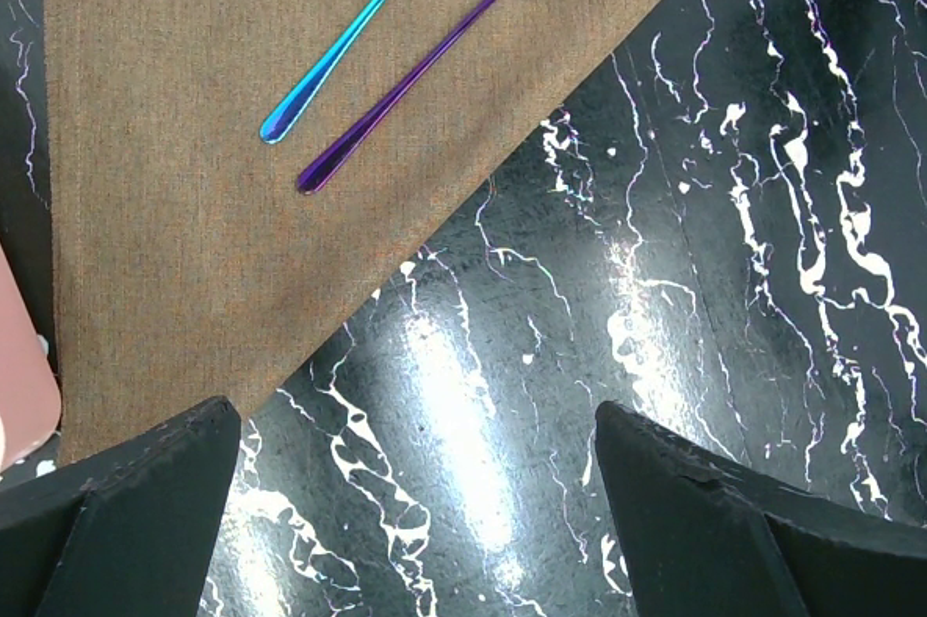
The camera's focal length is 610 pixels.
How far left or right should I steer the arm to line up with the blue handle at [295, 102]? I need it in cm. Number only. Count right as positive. -7
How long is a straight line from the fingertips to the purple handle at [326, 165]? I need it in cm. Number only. 20
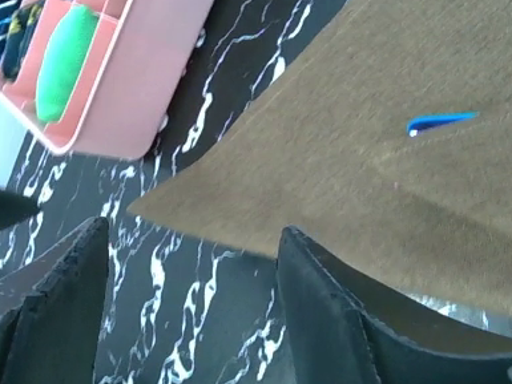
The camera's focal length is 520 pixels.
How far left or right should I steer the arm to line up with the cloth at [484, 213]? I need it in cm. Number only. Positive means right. 15
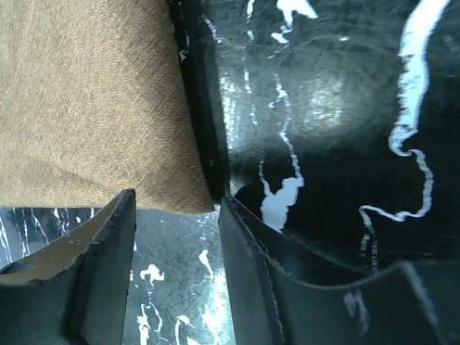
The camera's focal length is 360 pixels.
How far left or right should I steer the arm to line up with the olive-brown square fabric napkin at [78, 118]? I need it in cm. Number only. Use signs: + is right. -5
